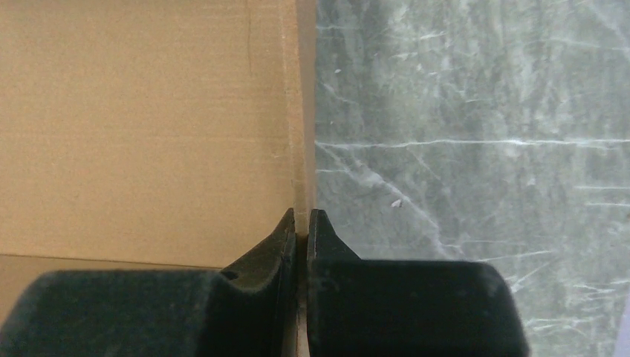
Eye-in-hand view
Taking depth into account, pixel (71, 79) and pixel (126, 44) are 3.8cm apart.
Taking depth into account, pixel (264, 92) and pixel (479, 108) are 16.9cm apart.
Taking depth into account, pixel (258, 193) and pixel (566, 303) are 37.0cm apart.
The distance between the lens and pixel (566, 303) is 34.8cm.
